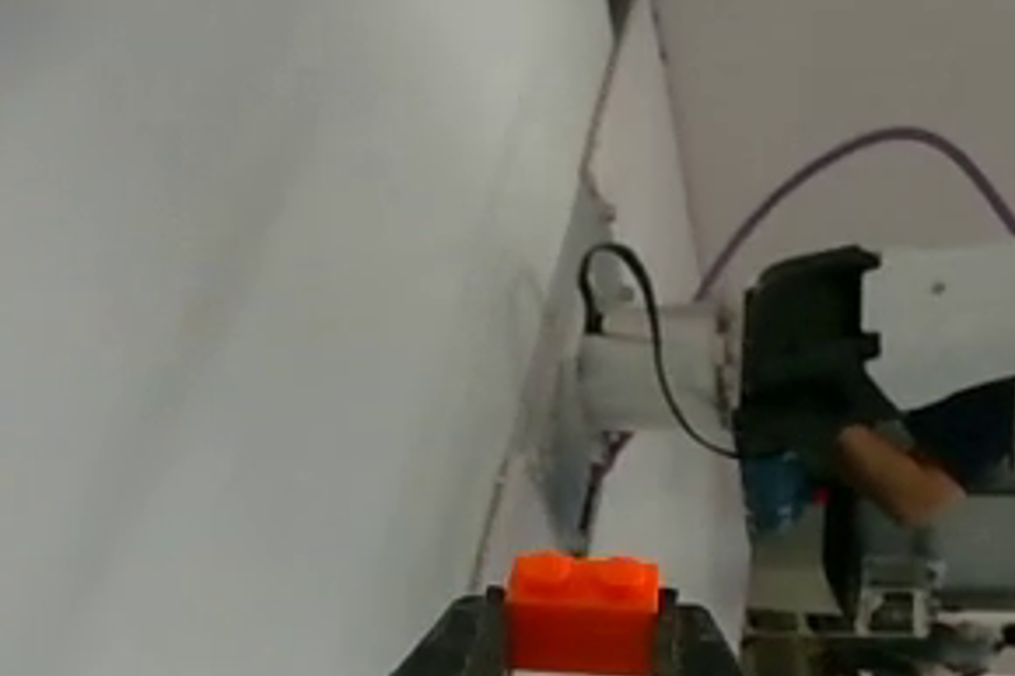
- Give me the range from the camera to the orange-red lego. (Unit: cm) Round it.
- It's about 14 centimetres away.
